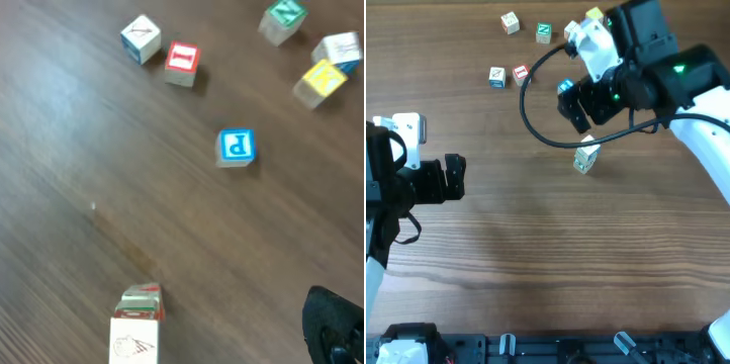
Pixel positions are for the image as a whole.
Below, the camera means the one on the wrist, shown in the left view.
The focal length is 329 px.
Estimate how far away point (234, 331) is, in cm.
30.9
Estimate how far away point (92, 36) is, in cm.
37.4
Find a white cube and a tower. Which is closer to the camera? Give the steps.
White cube: at (141, 38), depth ≈ 33.6 cm
Tower: at (140, 326), depth ≈ 20.3 cm
Comparison: 20.3 < 33.6
Closer to the camera: tower
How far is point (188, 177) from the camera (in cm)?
33.8
